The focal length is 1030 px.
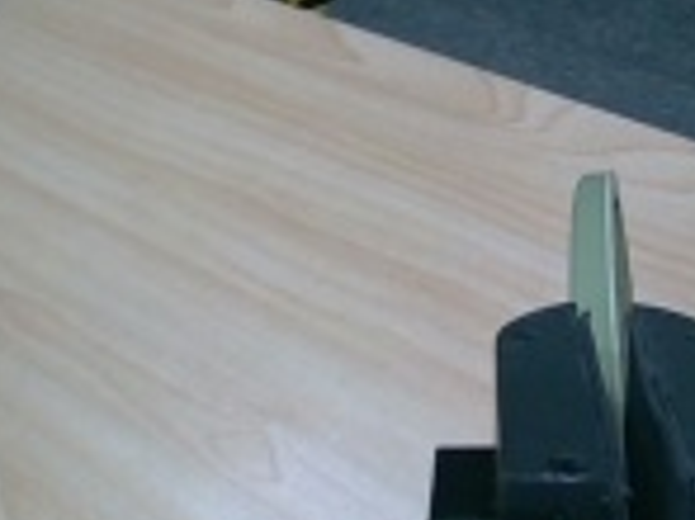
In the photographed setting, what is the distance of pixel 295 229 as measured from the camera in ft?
1.316

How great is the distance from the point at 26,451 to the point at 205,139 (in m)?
0.149

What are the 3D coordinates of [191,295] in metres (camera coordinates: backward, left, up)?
(-0.395, 0.056, -0.014)

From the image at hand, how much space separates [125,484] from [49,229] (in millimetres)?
132

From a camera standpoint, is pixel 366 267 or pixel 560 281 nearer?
pixel 560 281

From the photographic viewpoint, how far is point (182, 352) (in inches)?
14.90

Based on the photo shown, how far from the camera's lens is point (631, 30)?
1.292 meters

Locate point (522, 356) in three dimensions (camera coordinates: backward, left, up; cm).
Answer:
(-10.0, -1.7, -1.0)

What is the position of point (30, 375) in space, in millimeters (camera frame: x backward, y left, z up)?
(-391, 112, -43)

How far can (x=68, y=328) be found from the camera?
401 mm

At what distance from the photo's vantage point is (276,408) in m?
0.351

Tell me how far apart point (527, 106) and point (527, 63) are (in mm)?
932

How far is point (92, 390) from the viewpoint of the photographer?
1.241 feet

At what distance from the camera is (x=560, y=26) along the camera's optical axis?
1333mm

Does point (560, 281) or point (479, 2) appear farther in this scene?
point (479, 2)

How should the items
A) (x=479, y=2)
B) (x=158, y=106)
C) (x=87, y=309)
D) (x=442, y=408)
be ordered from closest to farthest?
(x=442, y=408)
(x=87, y=309)
(x=158, y=106)
(x=479, y=2)

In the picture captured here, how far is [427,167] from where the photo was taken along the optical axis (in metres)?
0.403

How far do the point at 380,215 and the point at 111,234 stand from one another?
11.0 centimetres

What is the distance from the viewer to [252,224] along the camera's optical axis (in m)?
0.409

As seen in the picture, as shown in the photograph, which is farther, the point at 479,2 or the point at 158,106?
the point at 479,2

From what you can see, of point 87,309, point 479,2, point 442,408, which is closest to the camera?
point 442,408

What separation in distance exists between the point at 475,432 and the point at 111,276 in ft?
0.539

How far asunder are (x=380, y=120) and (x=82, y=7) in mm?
188
